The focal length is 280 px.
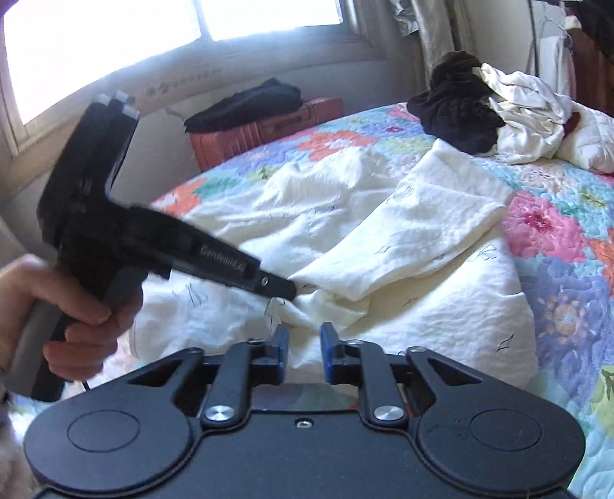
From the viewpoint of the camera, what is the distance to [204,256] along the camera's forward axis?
0.154m

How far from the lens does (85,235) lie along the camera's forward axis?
4.78 inches

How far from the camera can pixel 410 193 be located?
10.04 inches

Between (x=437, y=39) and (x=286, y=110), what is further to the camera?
(x=437, y=39)

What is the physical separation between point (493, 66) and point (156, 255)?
163.3 cm

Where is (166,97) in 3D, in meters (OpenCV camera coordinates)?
(-0.439, -0.543, 0.723)

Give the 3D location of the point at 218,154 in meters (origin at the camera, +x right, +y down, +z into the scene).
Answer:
(-0.211, -0.277, 0.651)

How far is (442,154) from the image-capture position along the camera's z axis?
0.868 feet

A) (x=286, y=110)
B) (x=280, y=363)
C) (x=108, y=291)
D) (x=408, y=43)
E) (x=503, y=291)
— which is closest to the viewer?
(x=280, y=363)

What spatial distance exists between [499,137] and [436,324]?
50.7 cm

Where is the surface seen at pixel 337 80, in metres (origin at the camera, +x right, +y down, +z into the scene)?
(0.145, -0.784, 1.013)

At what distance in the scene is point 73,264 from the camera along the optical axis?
12.4 cm

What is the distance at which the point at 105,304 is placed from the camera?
0.139m

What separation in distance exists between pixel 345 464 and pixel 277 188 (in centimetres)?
37.6

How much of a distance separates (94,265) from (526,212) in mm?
440

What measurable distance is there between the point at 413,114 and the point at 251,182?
48.2cm

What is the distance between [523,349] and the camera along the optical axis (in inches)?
5.65

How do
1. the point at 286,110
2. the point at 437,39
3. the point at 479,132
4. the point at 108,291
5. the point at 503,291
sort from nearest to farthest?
the point at 108,291, the point at 503,291, the point at 479,132, the point at 286,110, the point at 437,39

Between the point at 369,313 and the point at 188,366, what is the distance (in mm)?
139

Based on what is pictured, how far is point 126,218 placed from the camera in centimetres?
12.8

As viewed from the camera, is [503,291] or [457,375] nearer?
[457,375]

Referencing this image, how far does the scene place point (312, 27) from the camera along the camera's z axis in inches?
33.73

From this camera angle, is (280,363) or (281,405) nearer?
(280,363)
